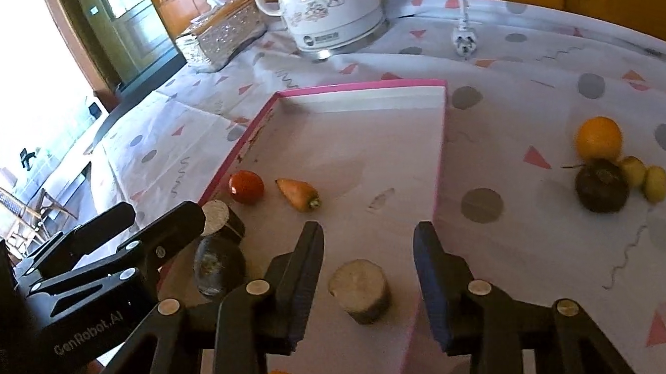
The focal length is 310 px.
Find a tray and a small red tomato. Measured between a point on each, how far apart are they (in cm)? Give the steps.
Tray: at (345, 139), depth ≈ 27.7 cm
Small red tomato: at (246, 187), depth ≈ 23.8 cm
Difference in the image plane ≈ 9.1 cm
Depth difference = 27.7 − 23.8 = 3.9 cm
Total distance = √(difference in the image plane² + depth difference²) = √(9.1² + 3.9²) = 9.9 cm
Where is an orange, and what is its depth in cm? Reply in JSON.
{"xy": [598, 139], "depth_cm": 17.8}
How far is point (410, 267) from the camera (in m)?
0.177
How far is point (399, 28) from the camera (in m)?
0.434
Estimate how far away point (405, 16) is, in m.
0.460
